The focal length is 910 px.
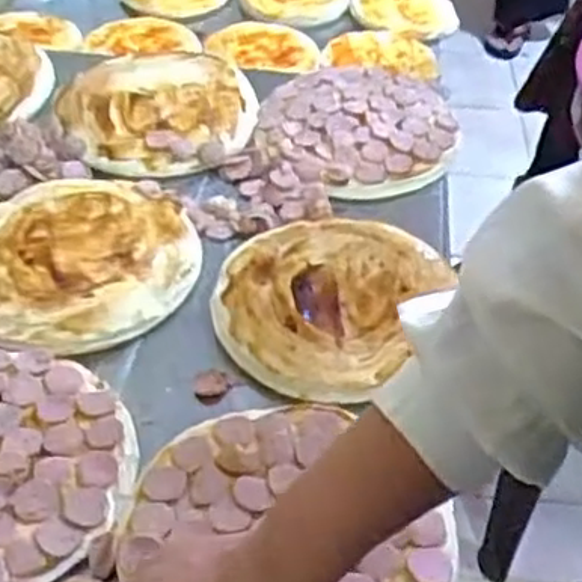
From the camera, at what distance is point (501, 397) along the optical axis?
41.4 centimetres

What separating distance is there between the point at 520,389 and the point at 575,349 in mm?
30

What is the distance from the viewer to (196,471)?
0.61 metres

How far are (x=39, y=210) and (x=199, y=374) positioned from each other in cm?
23.0

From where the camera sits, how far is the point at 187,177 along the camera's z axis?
881 millimetres

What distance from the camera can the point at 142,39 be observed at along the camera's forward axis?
1.21 meters

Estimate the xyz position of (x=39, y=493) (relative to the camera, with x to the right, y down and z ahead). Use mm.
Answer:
(-157, 127, 587)

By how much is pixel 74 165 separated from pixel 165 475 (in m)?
0.38

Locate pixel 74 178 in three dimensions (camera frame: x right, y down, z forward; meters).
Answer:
(-0.202, -0.105, 0.861)

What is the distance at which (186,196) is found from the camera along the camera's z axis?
0.86m

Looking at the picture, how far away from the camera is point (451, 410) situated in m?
0.42

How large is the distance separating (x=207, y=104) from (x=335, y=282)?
0.28 m

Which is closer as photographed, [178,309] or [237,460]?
[237,460]

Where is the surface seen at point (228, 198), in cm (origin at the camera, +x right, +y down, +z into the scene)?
(-5.9, -8.7, 86.2)

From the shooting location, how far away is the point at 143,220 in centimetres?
80.1

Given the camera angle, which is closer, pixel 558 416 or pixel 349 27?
pixel 558 416

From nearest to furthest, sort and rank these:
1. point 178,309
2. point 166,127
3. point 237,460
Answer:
point 237,460
point 178,309
point 166,127

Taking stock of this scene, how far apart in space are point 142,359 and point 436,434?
1.086 feet

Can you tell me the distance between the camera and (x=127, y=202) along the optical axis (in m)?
0.82

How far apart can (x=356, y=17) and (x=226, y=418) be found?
80.7cm

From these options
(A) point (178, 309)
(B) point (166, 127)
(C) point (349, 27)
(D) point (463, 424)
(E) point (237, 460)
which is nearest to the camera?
(D) point (463, 424)

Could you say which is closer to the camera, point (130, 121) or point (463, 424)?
point (463, 424)

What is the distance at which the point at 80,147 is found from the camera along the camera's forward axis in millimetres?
893
